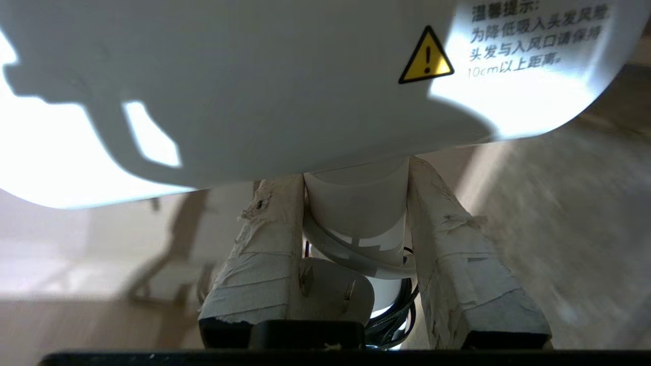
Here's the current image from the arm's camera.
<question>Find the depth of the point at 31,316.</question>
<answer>49.0 centimeters</answer>
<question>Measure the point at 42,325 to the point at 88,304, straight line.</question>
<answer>5.9 centimeters</answer>
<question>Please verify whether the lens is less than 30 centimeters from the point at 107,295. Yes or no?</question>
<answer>no</answer>
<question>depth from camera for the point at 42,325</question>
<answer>49.7 centimeters</answer>
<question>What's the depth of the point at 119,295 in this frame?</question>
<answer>54.2 centimeters</answer>
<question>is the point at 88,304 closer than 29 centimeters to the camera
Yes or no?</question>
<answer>no</answer>
